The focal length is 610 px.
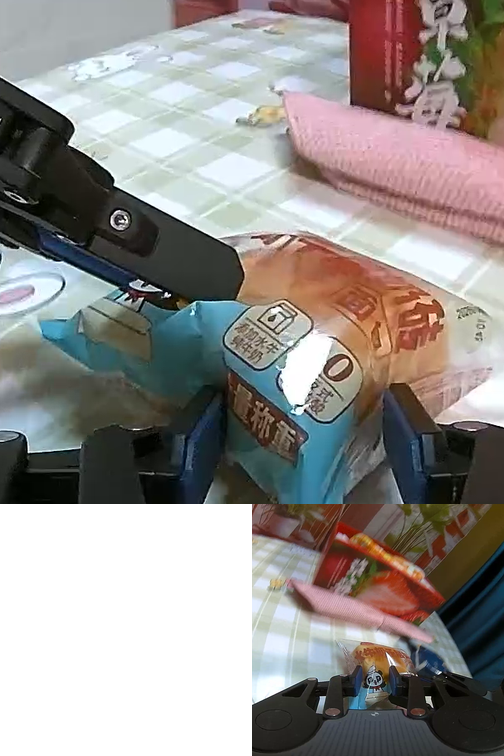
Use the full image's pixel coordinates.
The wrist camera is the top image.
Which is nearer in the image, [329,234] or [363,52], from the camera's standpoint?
[329,234]

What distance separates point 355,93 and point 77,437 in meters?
0.25

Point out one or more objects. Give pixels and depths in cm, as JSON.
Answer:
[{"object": "bread packet", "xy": [334, 336], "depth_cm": 13.2}, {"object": "tabletop", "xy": [168, 137], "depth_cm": 41.9}, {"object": "pink knitted cloth", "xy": [500, 195], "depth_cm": 27.4}]

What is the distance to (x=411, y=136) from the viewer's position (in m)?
0.31

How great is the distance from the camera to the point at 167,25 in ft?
4.06

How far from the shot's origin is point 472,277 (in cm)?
26.7

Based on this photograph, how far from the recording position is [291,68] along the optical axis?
523mm

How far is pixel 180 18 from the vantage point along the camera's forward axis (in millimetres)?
1141

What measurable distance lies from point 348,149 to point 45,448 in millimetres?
210

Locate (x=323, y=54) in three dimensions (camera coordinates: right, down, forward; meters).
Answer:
(0.064, -0.183, 0.555)

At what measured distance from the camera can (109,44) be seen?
4.063ft

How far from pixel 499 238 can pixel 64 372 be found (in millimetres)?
205

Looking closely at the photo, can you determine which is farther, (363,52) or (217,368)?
(363,52)

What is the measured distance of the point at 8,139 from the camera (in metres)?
0.12

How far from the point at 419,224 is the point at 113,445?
0.24 m

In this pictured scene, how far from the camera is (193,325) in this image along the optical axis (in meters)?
0.14

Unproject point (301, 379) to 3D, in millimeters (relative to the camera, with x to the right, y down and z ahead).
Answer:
(10, 26, 126)

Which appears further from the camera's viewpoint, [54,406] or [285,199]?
[285,199]
